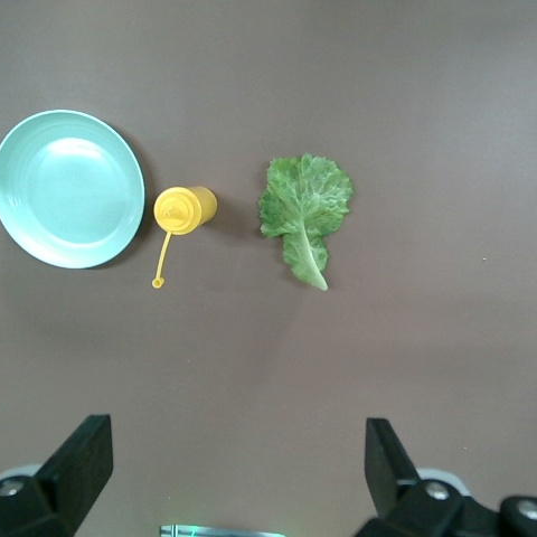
If the yellow squeeze bottle at pixel (182,207) were pushed directly away from the green lettuce leaf at pixel (307,195), would it move to the right or left in the image?
left
Should the camera swing left or right to bring the yellow squeeze bottle at pixel (182,207) toward the centre of the view?
left
Suppose the gripper grabbed at its current spot and missed the green lettuce leaf at pixel (307,195); from the camera's view, was the miss to the left or right of the green lettuce leaf at pixel (307,195)?
left
